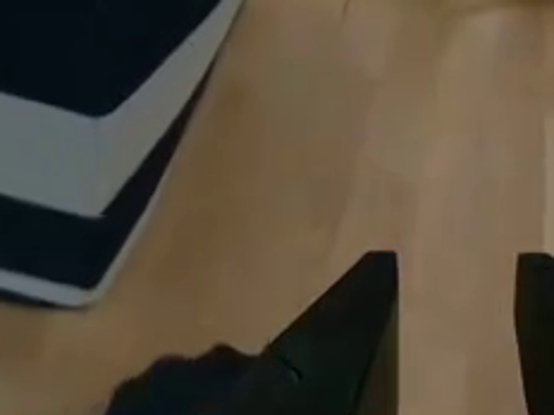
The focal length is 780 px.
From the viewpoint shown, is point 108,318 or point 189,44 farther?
point 108,318

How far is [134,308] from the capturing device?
41.8cm

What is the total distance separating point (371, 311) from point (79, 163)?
0.809ft

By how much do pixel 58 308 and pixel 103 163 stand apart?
0.416ft

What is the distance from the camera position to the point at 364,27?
617 millimetres

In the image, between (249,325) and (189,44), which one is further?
(249,325)

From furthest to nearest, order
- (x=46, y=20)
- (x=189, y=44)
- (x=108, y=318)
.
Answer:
(x=108, y=318), (x=189, y=44), (x=46, y=20)

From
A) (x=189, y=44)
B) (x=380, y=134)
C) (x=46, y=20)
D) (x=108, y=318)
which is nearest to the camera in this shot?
(x=46, y=20)

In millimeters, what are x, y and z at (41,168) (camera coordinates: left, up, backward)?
(91, 16, -320)

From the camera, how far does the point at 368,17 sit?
2.054 ft

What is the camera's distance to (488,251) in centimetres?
46.7

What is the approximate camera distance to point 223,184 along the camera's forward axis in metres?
0.48

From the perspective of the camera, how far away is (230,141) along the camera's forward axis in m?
0.51

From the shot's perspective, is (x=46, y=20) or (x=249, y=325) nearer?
(x=46, y=20)

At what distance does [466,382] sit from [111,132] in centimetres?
22.5

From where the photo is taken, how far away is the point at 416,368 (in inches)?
16.04

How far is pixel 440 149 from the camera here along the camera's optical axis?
1.725 ft

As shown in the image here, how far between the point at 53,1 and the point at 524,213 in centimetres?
34.2

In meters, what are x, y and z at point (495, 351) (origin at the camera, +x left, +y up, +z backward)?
(-0.121, -0.079, -0.418)

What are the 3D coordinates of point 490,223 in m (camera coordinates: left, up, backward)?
(-0.137, -0.010, -0.482)

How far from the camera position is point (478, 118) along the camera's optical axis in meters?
0.55

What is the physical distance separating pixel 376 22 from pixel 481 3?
0.368ft

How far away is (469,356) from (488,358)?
1.1 centimetres
